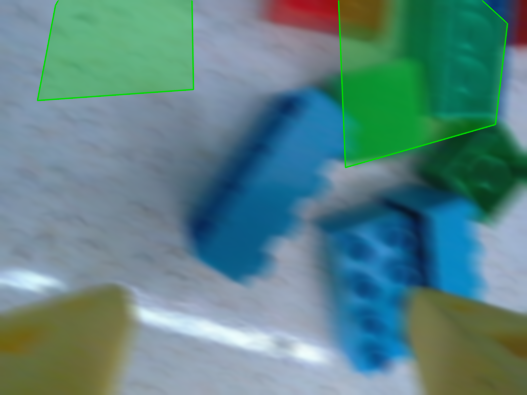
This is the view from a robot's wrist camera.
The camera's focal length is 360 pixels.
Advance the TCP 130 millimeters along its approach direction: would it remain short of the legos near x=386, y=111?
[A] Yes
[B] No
[B] No
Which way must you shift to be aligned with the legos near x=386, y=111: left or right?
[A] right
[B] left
[A] right
